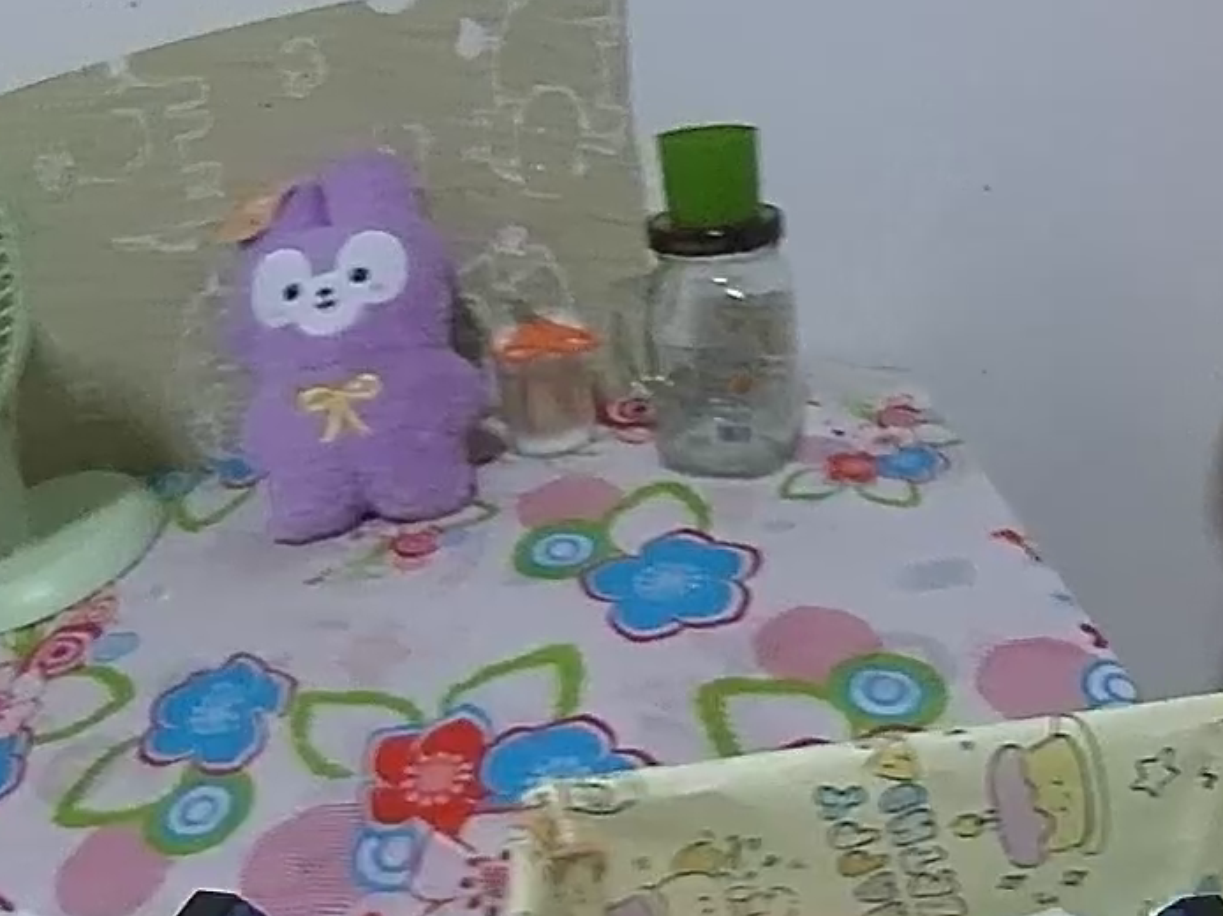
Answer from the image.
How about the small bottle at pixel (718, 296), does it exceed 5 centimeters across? yep
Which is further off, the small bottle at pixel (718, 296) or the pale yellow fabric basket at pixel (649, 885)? the small bottle
